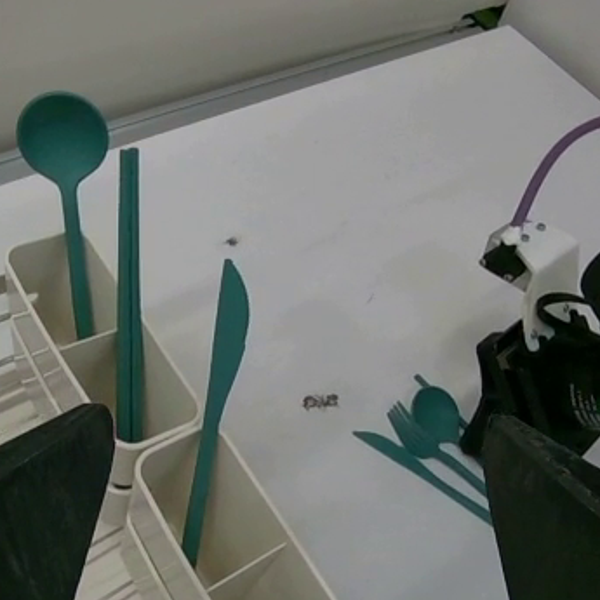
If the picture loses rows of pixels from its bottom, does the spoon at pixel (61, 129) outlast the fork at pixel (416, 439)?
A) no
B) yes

B) yes

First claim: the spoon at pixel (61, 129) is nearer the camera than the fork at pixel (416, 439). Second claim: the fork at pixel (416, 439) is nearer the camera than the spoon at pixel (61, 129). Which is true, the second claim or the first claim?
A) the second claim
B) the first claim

B) the first claim

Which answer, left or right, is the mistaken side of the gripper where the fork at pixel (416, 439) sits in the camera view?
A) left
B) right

A) left

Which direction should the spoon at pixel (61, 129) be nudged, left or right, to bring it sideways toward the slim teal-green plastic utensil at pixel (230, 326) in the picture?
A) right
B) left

A) right

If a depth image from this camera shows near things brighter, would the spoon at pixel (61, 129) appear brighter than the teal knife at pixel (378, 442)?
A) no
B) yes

B) yes

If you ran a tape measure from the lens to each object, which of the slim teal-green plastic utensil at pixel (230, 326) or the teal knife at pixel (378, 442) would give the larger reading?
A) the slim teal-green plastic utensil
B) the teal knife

B) the teal knife

